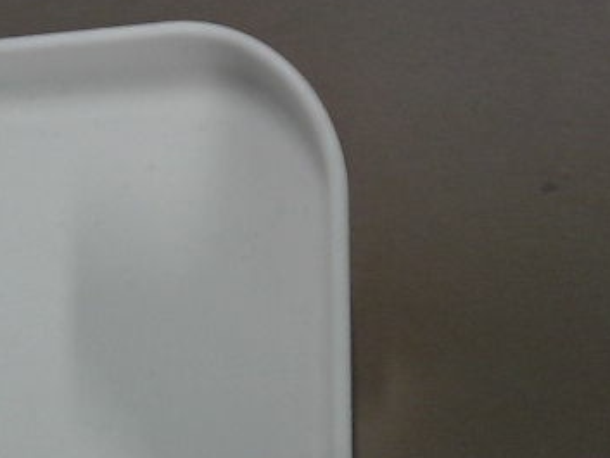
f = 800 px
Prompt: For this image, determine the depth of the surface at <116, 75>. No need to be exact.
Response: roughly 8 inches

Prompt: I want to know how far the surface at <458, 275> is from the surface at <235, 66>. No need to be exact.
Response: roughly 3 inches

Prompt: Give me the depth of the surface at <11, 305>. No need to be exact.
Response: roughly 8 inches

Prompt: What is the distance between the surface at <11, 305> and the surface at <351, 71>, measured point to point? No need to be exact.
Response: roughly 4 inches

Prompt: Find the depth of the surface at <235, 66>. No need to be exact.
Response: roughly 7 inches

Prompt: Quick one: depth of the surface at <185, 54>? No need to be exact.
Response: roughly 7 inches

